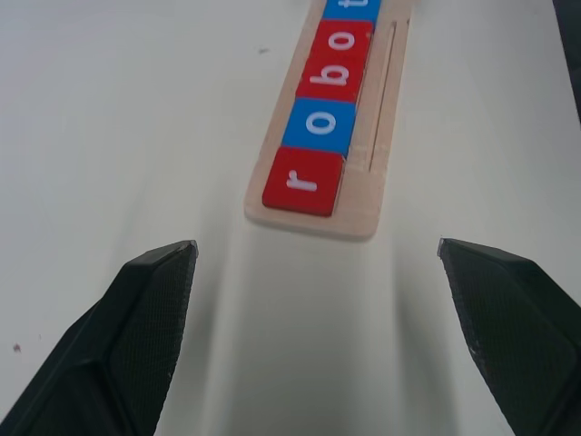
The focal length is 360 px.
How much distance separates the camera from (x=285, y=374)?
123mm

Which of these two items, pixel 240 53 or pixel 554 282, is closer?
pixel 554 282

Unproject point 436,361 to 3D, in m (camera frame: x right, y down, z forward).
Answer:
(0.049, 0.048, 0.119)

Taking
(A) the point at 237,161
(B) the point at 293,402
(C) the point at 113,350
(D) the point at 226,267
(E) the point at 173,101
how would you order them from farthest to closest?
(E) the point at 173,101, (A) the point at 237,161, (D) the point at 226,267, (B) the point at 293,402, (C) the point at 113,350

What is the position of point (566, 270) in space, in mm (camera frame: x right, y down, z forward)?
(100, 18, 128)

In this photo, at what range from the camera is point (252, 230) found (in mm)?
147

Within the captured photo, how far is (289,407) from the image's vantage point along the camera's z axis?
0.119 m

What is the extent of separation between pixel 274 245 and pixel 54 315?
9.2 centimetres

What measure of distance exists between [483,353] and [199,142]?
0.145m

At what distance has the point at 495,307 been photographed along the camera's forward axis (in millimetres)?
77

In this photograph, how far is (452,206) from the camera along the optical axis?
143mm

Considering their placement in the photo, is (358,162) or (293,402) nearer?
(293,402)

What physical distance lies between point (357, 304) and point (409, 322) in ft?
0.062

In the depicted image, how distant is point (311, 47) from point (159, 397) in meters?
0.170

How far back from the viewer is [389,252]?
0.450 feet

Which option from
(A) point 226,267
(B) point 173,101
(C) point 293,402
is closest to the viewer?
(C) point 293,402

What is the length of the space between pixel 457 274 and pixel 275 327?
66mm

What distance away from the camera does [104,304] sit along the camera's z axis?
0.222ft

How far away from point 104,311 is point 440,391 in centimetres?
10.4

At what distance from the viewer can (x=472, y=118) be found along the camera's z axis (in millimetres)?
162

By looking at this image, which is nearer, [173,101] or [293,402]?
[293,402]

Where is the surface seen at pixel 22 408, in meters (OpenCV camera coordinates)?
(-0.041, 0.029, 0.054)

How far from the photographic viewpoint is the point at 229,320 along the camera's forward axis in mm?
133
